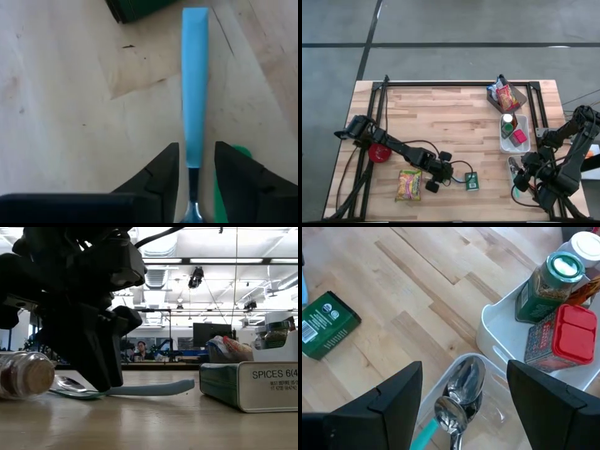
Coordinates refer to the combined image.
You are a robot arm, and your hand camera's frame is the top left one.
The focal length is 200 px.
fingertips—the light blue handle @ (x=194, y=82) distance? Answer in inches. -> 1.5 in
